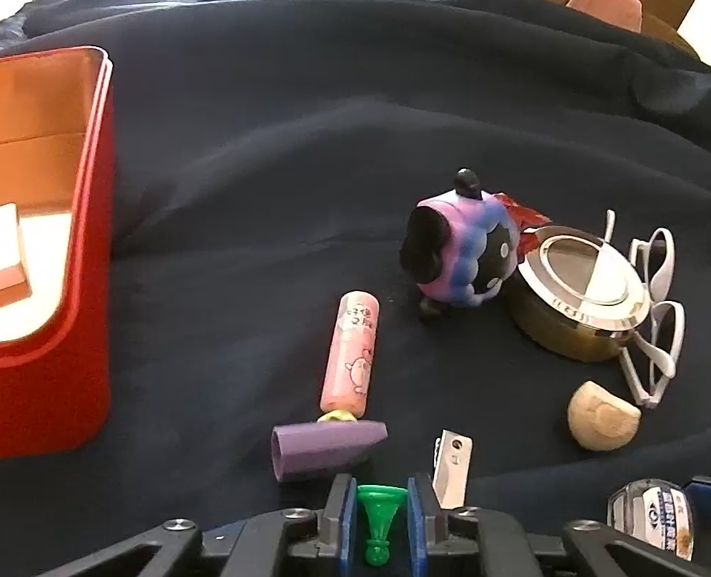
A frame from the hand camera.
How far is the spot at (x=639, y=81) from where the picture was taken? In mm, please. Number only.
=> 453
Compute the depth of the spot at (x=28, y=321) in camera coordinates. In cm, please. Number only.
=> 19.3
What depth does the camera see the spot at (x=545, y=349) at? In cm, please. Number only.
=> 24.1
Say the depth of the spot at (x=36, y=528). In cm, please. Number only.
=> 14.4
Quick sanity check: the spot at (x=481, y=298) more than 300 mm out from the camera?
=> No
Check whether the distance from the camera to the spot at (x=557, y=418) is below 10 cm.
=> No
